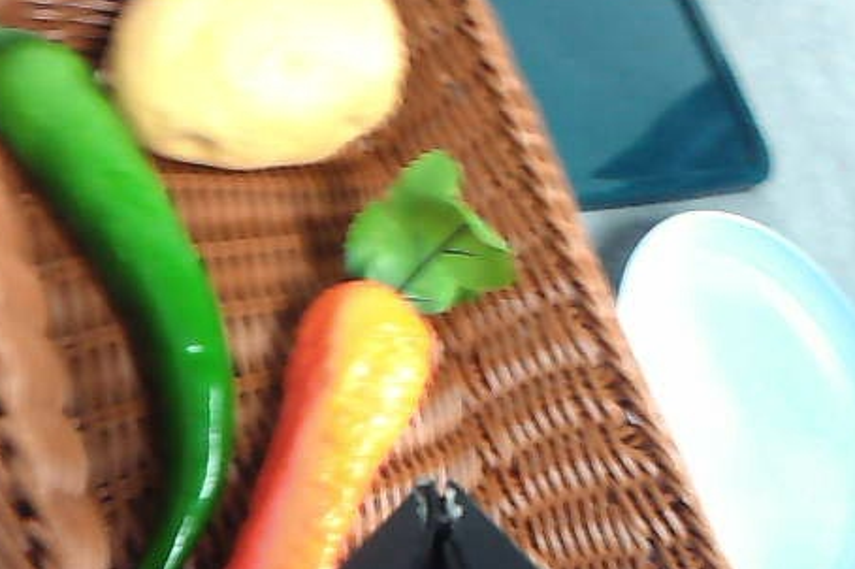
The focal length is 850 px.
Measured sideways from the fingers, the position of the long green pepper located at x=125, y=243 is 0.082 metres left.
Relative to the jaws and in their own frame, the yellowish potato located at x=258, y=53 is 0.049 metres left, 0.062 metres up and 0.134 metres forward.
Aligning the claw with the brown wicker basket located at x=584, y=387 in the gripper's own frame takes 0.048 metres right and 0.042 metres down.
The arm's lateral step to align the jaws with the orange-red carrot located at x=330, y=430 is 0.029 metres left.
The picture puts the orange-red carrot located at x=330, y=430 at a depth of 0.231 metres.
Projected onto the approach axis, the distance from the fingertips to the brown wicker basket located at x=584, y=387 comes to 0.144 metres.
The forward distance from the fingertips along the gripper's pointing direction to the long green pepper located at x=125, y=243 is 0.104 metres.
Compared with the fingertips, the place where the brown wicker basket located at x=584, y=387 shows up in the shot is higher.
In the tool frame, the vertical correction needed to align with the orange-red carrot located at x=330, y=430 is 0.033 metres down.
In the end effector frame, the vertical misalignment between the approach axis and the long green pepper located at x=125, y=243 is 0.016 metres up.
